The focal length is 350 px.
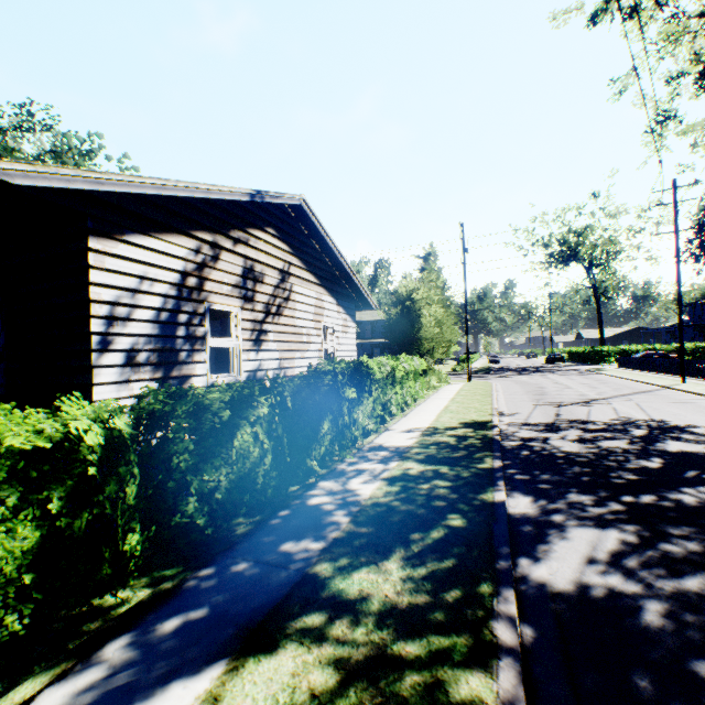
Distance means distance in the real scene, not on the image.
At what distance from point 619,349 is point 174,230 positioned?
54.9 metres

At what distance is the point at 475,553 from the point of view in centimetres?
409

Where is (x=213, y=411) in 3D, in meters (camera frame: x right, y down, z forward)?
(-1.82, 0.77, 4.61)

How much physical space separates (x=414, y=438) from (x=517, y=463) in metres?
2.77

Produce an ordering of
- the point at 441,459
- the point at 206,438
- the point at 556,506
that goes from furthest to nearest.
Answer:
the point at 441,459 → the point at 556,506 → the point at 206,438

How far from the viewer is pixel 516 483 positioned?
6512 millimetres

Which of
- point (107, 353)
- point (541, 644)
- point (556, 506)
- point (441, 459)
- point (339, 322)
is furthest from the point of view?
point (339, 322)

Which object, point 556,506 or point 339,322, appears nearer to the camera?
point 556,506

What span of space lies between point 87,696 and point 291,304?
26.8 feet

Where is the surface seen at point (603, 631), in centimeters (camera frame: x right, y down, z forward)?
(216, 241, 304)

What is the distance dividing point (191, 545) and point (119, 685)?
1884 millimetres

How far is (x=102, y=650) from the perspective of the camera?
291 cm

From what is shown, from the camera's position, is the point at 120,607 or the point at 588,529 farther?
the point at 588,529

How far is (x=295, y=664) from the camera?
270 cm

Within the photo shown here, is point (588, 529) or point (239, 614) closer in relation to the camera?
point (239, 614)

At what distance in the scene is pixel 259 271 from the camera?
845 cm

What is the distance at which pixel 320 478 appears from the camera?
6824 millimetres

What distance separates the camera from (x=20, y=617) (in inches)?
119

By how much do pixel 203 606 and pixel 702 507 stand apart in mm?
6877

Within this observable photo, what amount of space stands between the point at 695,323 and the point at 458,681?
2802 inches

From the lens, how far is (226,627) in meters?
3.11

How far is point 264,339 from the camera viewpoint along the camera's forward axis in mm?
8555

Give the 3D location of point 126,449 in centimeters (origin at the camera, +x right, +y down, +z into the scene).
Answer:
(-238, 102, 370)
